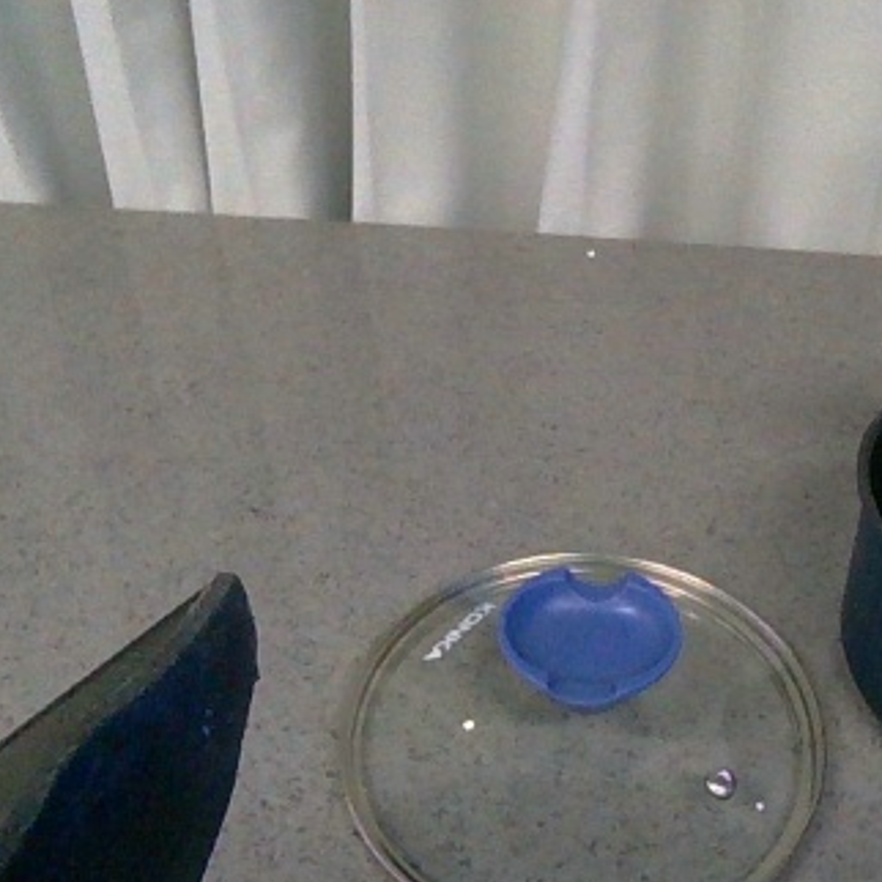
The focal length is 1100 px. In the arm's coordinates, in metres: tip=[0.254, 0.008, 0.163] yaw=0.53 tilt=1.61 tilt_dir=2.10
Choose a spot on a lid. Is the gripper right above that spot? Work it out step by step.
Lid: at (587, 776)
Going straight down, the gripper lands: below the image
Error right in the image: about 0.001 m
Error up in the image: about 0.190 m
Image right, in the arm's axes = (cos(yaw), sin(yaw)) = (cos(0.53), sin(0.53)) = (0.863, 0.506)
Image up, in the arm's axes = (-sin(yaw), cos(yaw)) = (-0.506, 0.863)
Move = error right * image right + error up * image up = 0.001 * (0.863, 0.506) + 0.190 * (-0.506, 0.863) = (-0.095, 0.164) m
Target = tip + move = (0.254, 0.008) + (-0.095, 0.164) = (0.159, 0.172) m
Distance to move = sqrt((-0.095)^2 + 0.164^2) = 0.190 m
Lined up (within 0.02 m)? 0.190 >= 0.02, so no
